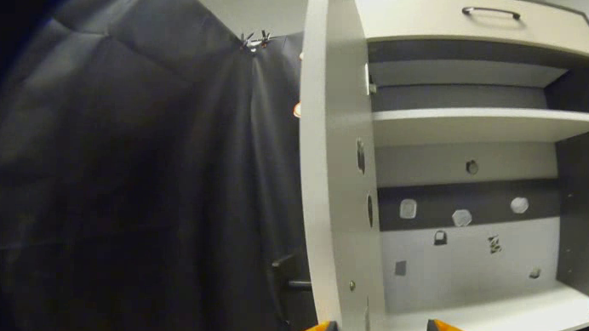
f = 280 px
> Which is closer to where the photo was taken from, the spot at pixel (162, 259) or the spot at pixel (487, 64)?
It looks like the spot at pixel (487, 64) is nearer.
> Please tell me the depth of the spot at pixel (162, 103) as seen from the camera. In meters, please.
0.771 metres.
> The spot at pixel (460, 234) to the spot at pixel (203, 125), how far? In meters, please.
~0.867 metres
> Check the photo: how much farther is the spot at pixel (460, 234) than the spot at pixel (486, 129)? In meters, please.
Estimated 0.130 metres.
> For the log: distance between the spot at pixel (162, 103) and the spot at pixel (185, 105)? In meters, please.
approx 0.095 metres
